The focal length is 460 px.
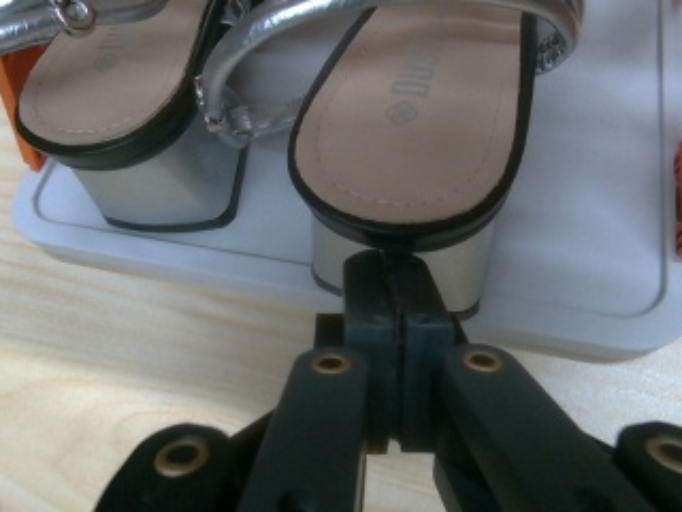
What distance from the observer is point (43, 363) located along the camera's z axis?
165mm

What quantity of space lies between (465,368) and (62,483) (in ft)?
0.477

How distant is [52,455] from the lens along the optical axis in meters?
0.152

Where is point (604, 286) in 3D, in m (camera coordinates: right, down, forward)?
(0.076, 0.009, 0.133)

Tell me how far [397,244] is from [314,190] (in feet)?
0.059

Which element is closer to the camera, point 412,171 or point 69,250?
point 412,171

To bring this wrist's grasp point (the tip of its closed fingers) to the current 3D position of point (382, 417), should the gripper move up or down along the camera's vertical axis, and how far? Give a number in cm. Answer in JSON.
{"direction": "down", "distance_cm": 2.0}

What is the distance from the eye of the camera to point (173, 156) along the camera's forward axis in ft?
0.437

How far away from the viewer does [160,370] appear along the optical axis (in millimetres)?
157

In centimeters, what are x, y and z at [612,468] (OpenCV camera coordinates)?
(3.0, 2.3, 5.0)

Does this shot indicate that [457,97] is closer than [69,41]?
Yes

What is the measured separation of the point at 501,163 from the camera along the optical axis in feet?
0.273

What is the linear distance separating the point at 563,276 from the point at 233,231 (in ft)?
0.352

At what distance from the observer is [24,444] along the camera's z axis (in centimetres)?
15.5

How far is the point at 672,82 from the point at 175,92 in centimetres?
16.0

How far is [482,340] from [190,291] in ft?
0.334

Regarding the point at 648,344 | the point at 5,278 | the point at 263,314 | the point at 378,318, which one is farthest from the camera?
the point at 5,278

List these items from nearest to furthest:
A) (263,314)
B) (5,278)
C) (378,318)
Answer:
1. (378,318)
2. (263,314)
3. (5,278)

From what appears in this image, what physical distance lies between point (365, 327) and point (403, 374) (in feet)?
0.033

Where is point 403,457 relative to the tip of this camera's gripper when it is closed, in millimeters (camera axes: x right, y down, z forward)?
(10, 51, 20)

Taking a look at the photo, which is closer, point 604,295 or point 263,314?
point 604,295

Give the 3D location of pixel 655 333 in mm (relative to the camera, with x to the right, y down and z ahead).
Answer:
(86, 21, 126)

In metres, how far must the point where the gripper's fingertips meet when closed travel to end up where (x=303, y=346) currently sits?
0.051

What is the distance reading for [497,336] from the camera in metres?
0.139

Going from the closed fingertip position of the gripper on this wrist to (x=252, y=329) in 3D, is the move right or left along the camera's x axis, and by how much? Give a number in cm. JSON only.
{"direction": "left", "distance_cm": 3.8}

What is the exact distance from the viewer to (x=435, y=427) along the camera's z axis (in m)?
0.076

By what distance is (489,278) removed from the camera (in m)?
0.139
